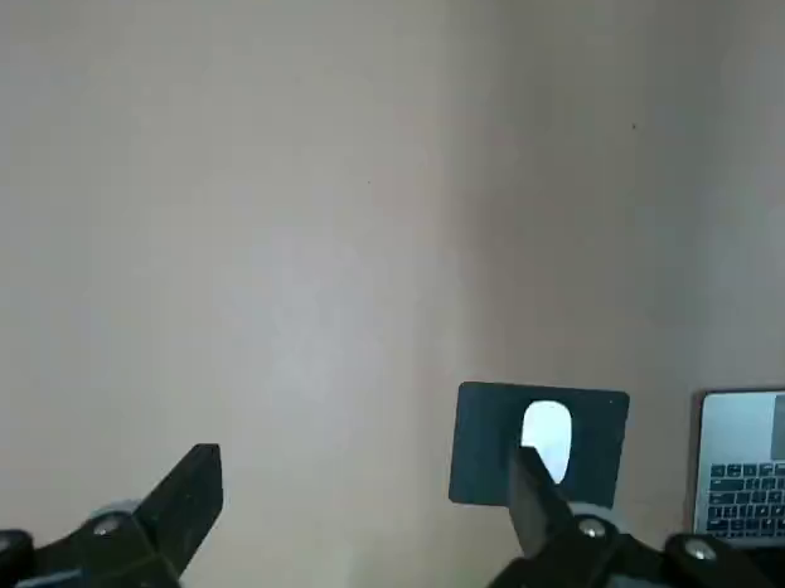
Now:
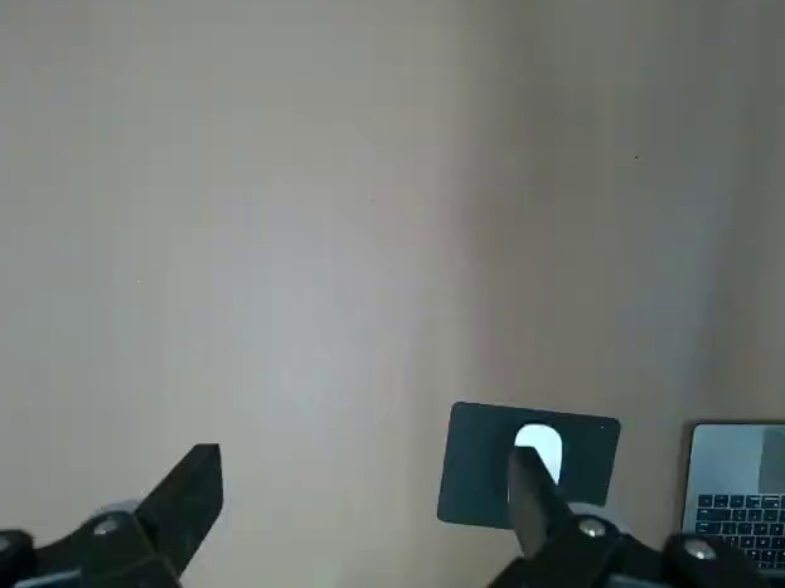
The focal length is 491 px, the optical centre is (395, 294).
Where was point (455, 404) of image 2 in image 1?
[462, 384]
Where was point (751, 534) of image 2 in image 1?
[765, 503]
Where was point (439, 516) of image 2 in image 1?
[450, 497]
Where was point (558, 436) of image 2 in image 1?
[568, 412]
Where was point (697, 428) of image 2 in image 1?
[706, 398]
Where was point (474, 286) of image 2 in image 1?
[476, 264]
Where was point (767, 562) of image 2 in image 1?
[783, 530]
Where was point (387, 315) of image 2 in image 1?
[389, 297]
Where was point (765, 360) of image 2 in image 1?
[773, 327]
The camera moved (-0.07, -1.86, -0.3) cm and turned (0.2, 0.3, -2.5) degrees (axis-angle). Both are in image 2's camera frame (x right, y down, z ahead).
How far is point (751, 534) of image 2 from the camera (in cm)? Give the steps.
In image 1: (765, 503)
Lens distortion: small
Corrected for the turn = (765, 503) rotated by (-0.2, -0.3, 2.5) degrees = (752, 520)
Shift in y = 520 - 534 = -14 px
Pixels from centre = 520 - 294 = 226 px
Depth = (focal length · move down - pixels from centre · move ahead) / shift = (491 · (-1.86) - 226 · (-0.3)) / (-14) = (-913.26 - (-67.8)) / (-14) = -845.46 / (-14) = 60.4 cm
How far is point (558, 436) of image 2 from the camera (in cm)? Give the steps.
In image 1: (568, 412)
Lens distortion: small
Corrected for the turn = (568, 412) rotated by (-0.2, -0.3, 2.5) degrees = (560, 421)
Shift in y = 421 - 436 = -15 px
Pixels from centre = 421 - 294 = 127 px
Depth = (focal length · move down - pixels from centre · move ahead) / shift = (491 · (-1.86) - 127 · (-0.3)) / (-15) = (-913.26 - (-38.1)) / (-15) = -875.16 / (-15) = 58.3 cm
